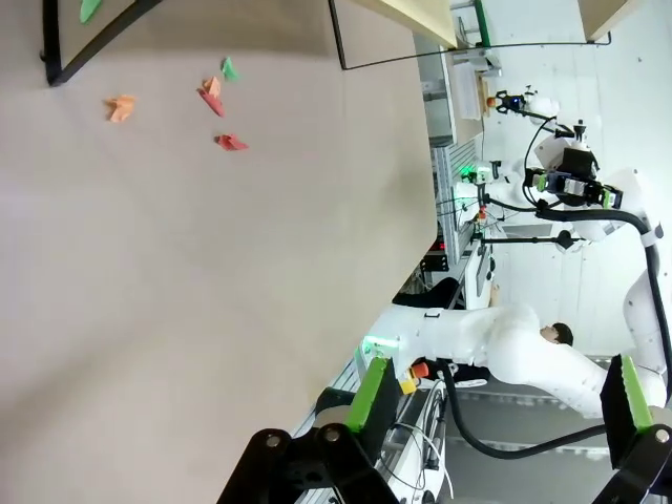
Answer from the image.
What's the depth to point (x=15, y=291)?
18.0 cm.
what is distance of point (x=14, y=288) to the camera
It's about 18.0 cm away.
